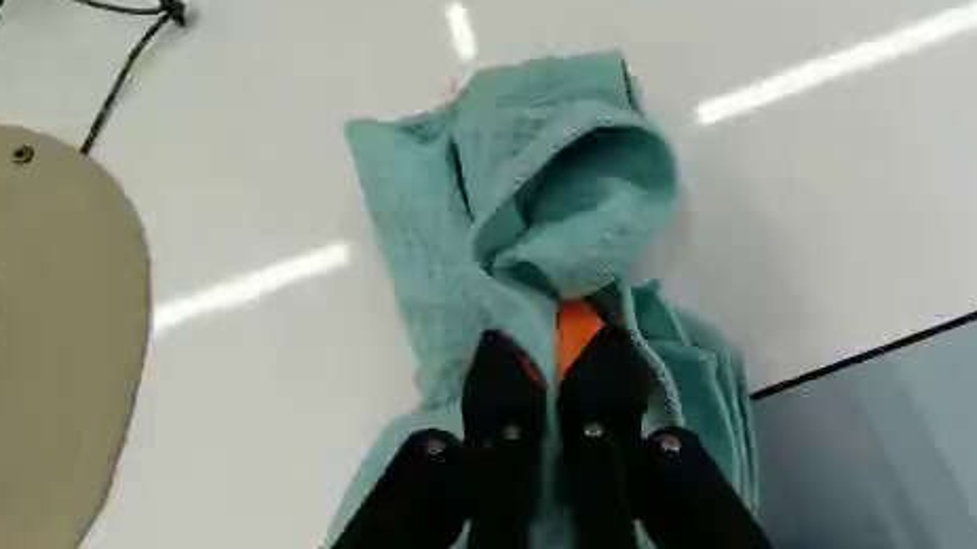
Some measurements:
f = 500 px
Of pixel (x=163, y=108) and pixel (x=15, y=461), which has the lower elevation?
Pixel (x=163, y=108)
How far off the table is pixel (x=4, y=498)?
About 2.1 centimeters
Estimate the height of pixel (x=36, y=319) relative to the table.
About 1.8 centimeters
